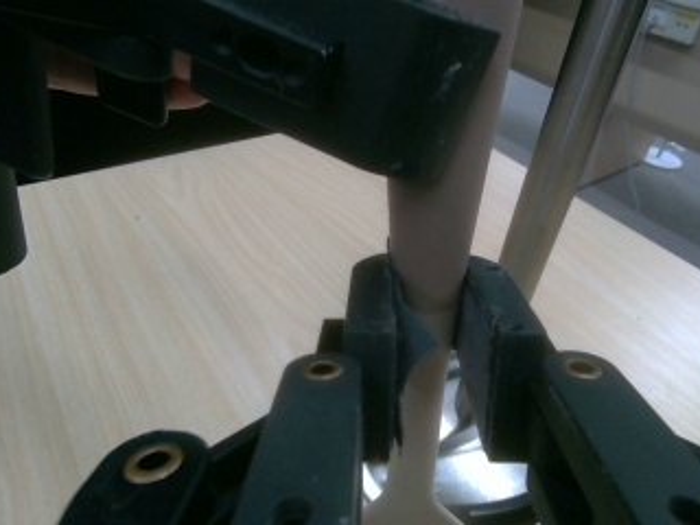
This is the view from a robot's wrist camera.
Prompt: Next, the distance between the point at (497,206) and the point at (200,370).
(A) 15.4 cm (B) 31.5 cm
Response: B

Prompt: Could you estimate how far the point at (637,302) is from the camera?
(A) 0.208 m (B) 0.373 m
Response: B

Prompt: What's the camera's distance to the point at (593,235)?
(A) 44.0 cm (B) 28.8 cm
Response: A

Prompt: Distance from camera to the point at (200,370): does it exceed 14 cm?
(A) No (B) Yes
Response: B

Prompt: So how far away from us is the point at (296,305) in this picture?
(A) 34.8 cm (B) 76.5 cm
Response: A

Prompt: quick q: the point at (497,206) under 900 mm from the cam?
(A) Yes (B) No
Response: A

